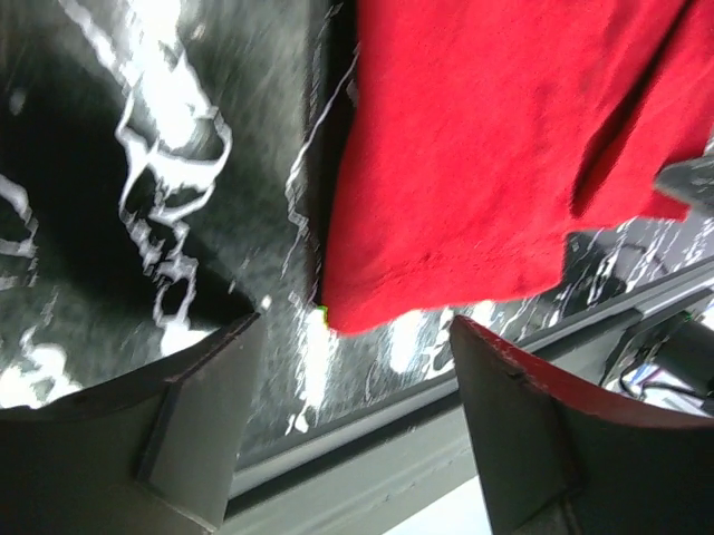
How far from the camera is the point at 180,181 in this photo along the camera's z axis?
0.369 feet

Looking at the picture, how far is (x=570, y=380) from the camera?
0.300 ft

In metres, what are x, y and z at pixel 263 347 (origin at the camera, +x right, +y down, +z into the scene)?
(-0.034, 0.027, 0.155)

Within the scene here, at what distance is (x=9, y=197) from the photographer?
9.4 cm

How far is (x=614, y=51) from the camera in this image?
16.0 centimetres

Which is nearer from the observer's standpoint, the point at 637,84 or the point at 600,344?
the point at 637,84

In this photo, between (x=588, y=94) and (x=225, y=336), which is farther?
(x=588, y=94)

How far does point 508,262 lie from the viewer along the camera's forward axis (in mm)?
183

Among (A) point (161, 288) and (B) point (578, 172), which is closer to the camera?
(A) point (161, 288)

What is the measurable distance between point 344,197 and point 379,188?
0.038ft

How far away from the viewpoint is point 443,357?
9.43 inches

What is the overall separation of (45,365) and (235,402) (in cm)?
5.3

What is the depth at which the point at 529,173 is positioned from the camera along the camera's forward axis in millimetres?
164

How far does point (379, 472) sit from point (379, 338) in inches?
4.57

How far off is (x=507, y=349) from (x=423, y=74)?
0.08 meters

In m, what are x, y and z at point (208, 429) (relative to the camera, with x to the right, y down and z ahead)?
(-0.035, 0.036, 0.099)

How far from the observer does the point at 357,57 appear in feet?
0.40

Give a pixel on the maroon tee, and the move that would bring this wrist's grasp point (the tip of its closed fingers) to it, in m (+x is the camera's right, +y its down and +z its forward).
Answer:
(469, 167), offset (0.040, -0.055, 0.002)
